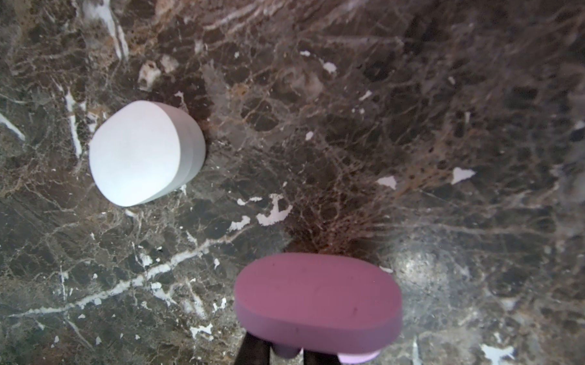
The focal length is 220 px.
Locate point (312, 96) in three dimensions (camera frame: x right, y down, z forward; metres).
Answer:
(0.009, -0.037, 0.102)

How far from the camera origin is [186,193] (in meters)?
0.127

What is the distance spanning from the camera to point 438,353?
10.7 cm

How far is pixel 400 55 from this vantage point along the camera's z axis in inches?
3.62

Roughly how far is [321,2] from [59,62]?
0.165 meters

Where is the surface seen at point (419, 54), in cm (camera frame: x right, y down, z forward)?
(5.1, -4.8, 9.0)

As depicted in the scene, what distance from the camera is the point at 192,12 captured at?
10.9cm

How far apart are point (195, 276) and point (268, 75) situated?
119 millimetres

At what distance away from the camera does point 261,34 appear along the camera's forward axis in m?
0.103

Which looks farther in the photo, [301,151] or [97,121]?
[97,121]

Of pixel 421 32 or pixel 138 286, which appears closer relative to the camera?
pixel 421 32

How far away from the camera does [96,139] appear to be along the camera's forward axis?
105 millimetres

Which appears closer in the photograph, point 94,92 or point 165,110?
point 165,110

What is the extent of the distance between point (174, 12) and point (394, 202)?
0.141 meters

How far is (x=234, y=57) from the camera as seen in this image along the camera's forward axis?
108mm

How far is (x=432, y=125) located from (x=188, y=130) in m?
0.108

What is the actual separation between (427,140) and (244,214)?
3.69 inches

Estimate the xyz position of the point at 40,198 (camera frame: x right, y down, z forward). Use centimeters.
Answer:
(-19.4, 1.1, 16.0)

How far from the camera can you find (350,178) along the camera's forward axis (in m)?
0.104

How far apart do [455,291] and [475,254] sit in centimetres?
1.9

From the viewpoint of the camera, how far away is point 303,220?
0.113 m
